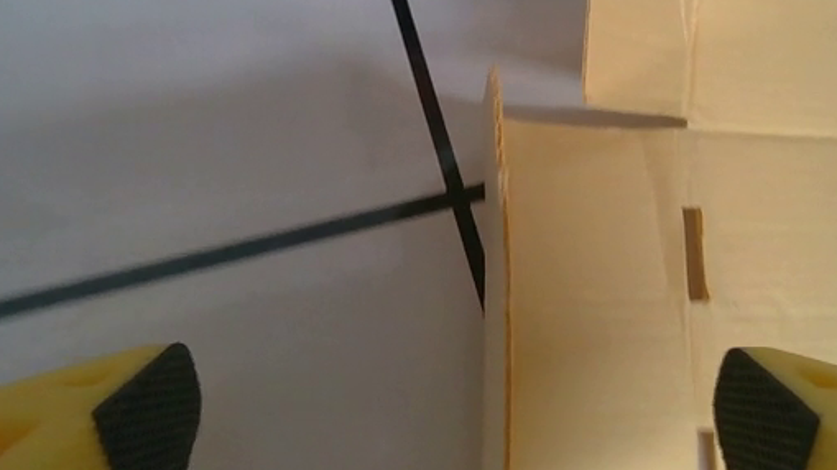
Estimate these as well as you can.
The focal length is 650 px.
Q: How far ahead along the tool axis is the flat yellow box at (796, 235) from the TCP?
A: 2.4 inches
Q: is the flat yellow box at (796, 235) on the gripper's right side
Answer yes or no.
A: yes
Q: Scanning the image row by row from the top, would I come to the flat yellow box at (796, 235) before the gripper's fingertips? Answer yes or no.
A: yes
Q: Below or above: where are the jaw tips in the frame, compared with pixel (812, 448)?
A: above
